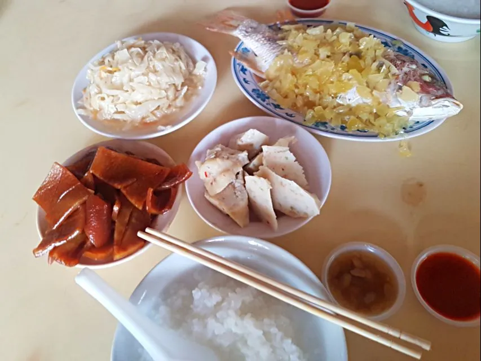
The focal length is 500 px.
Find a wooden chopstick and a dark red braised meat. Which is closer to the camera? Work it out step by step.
Wooden chopstick: pixel (299, 293), depth ≈ 34.7 cm
Dark red braised meat: pixel (103, 205), depth ≈ 40.8 cm
Compare the depths: 34.7 < 40.8
Closer to the camera: wooden chopstick
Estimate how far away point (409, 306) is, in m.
0.397
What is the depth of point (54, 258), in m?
0.398
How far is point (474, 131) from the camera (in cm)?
48.4
